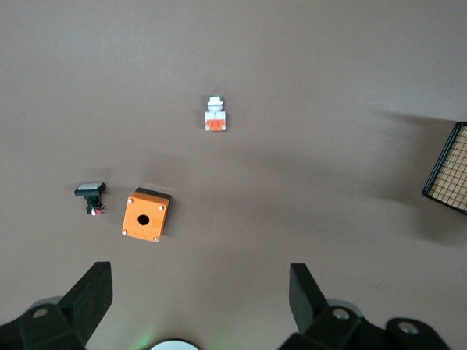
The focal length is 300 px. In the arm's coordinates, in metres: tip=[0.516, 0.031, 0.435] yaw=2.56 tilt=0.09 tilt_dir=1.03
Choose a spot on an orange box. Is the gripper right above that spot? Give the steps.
Orange box: pixel (147, 209)
Going straight down, the gripper lands at: (213, 158)
Error right in the picture ~ -0.123 m
Error up in the picture ~ -0.084 m
Picture right, in the arm's axes = (cos(yaw), sin(yaw)) = (cos(2.56), sin(2.56)) = (-0.836, 0.549)
Picture up, in the arm's axes = (-sin(yaw), cos(yaw)) = (-0.549, -0.836)
Move = error right * picture right + error up * picture up = -0.123 * (-0.836, 0.549) + (-0.084) * (-0.549, -0.836) = (0.149, 0.003) m
New position = tip + move = (0.516, 0.031) + (0.149, 0.003) = (0.665, 0.034) m
Length of the move = sqrt(0.149**2 + 0.003**2) = 0.149 m
Lined up (within 0.02 m)? 0.149 >= 0.02, so no
